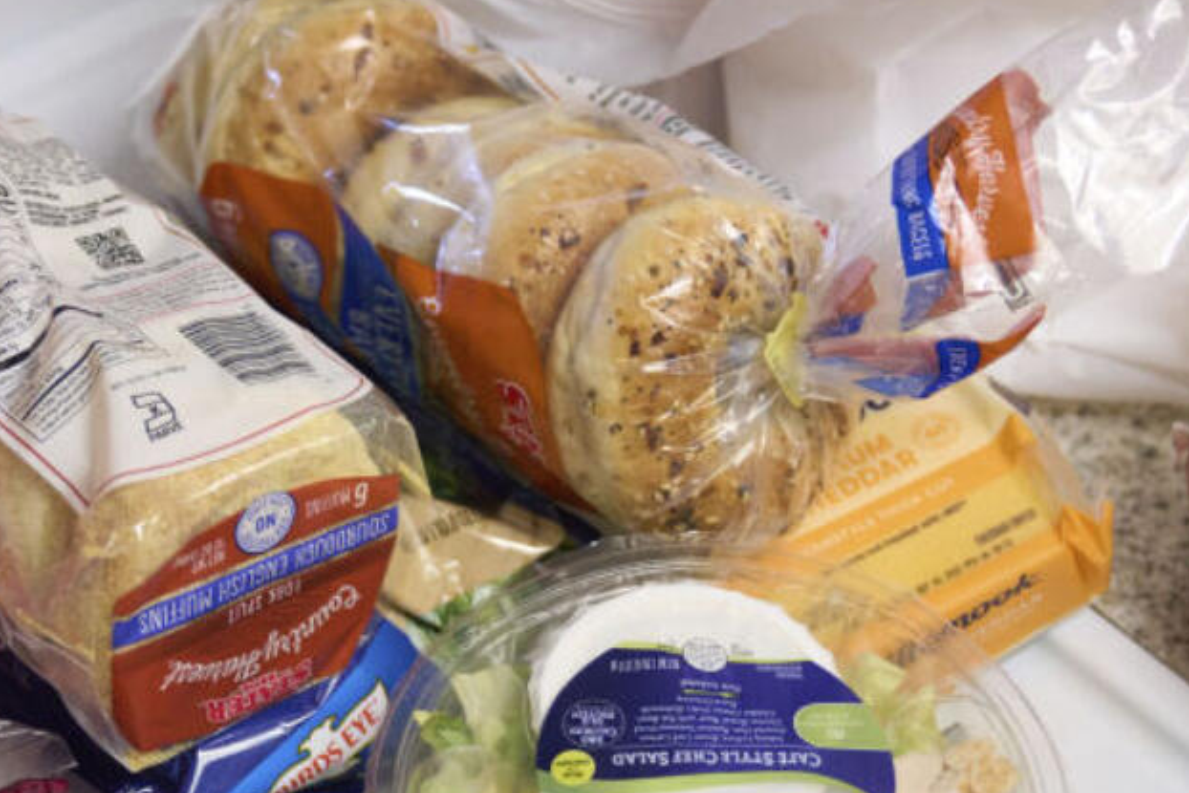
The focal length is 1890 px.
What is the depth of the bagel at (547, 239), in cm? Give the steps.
Endpoints: (669, 159), (526, 323)
Actual span ≈ 9.3 cm
Span in the image = √((669 − 526)² + (323 − 159)²) = 218 px
Depth = focal length × actual span ÷ span in the image = 1890 × 9.3 ÷ 218 = 80.6 cm
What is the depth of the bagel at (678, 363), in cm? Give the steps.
Endpoints: (695, 192), (695, 532)
Actual span ≈ 14.4 cm
Span in the image = 532 − 192 = 340 px
Depth = focal length × actual span ÷ span in the image = 1890 × 14.4 ÷ 340 = 80.0 cm
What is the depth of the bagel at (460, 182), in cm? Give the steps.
Endpoints: (376, 245), (558, 104)
Actual span ≈ 10.3 cm
Span in the image = √((558 − 376)² + (245 − 104)²) = 230 px
Depth = focal length × actual span ÷ span in the image = 1890 × 10.3 ÷ 230 = 84.6 cm
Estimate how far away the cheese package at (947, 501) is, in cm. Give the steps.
Endpoints: (843, 446), (1109, 584)
Actual span ≈ 13.7 cm
Span in the image = √((1109 − 843)² + (584 − 446)²) = 300 px
Depth = focal length × actual span ÷ span in the image = 1890 × 13.7 ÷ 300 = 86.3 cm
